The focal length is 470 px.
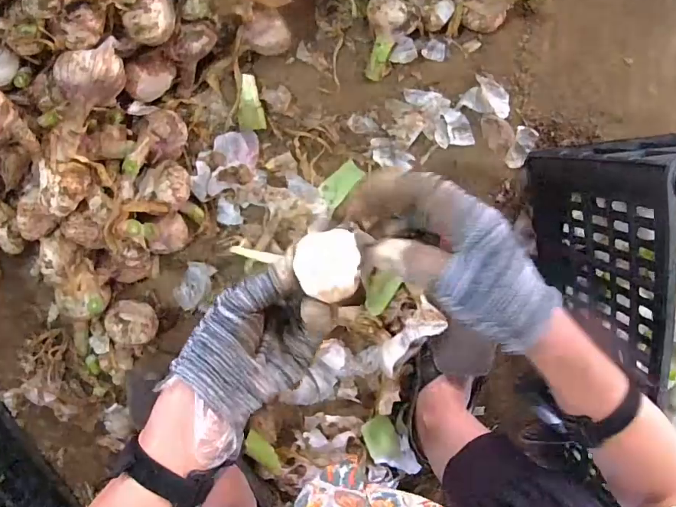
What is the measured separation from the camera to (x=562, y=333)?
26.6 cm

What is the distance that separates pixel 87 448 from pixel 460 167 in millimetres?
560

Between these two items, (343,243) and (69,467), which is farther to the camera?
(69,467)

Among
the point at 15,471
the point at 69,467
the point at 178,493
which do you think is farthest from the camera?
the point at 69,467

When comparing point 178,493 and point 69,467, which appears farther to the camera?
point 69,467

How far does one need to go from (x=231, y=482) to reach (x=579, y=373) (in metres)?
0.36

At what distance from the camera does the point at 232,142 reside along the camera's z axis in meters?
0.44

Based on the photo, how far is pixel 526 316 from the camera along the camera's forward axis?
10.49 inches

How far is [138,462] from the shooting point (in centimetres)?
27.0

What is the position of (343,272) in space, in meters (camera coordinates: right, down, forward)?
(0.003, 0.011, 0.279)

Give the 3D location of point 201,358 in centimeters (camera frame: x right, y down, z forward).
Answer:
(-8.5, 6.5, 28.1)

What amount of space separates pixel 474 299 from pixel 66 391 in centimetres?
46.7

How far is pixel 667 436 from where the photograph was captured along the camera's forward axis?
0.878 ft

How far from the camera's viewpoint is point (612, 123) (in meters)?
0.52

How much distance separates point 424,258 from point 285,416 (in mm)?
329

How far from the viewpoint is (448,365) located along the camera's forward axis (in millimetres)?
481

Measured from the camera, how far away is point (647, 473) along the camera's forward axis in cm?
27.5

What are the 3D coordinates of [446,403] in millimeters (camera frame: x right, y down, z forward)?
(113, 152, 455)

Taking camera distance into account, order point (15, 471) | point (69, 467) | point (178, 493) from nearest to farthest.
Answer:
point (178, 493) → point (15, 471) → point (69, 467)

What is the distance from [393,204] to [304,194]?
186 millimetres

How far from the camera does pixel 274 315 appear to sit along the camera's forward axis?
12.83 inches

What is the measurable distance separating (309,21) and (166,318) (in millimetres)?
342
